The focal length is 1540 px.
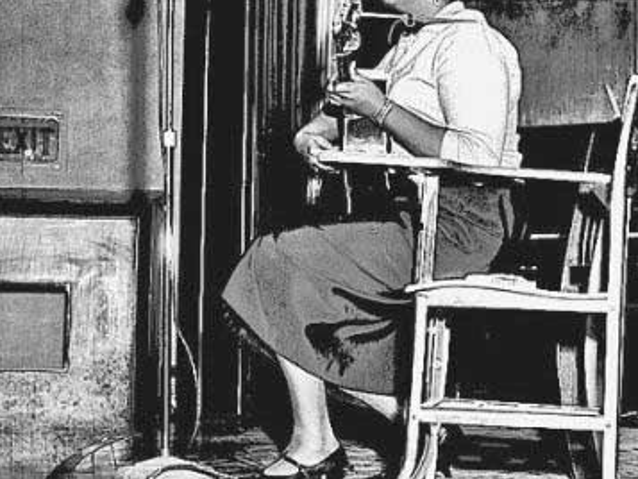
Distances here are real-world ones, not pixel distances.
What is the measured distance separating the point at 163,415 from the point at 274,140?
1901 mm

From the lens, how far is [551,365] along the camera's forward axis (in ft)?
19.1

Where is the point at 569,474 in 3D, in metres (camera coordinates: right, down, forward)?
(0.66, 0.62, 4.09)

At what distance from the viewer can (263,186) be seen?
18.8ft

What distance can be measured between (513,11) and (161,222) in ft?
5.85

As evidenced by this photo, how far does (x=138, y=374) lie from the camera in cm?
644

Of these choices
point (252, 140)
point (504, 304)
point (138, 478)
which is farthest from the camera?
point (252, 140)

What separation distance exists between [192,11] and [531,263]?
2.08 m

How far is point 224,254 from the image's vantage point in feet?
19.4

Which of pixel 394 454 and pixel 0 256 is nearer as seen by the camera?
pixel 394 454

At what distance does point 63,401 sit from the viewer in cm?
648

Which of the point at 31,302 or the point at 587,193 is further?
the point at 31,302

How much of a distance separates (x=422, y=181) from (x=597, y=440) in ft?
2.62

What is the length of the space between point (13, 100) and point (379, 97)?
11.1ft

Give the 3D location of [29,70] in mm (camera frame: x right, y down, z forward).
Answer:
(-1195, -703, 6495)

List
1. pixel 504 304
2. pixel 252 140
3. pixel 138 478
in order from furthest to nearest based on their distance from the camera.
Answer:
pixel 252 140
pixel 138 478
pixel 504 304

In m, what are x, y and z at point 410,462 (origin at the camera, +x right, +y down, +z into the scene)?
(0.19, 0.46, 3.26)

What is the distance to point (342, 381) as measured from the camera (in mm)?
3671

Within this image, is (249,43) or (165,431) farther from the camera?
(249,43)

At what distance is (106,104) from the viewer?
256 inches

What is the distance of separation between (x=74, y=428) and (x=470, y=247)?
3176 millimetres

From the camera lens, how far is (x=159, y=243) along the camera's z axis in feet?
20.9

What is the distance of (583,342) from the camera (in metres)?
3.98
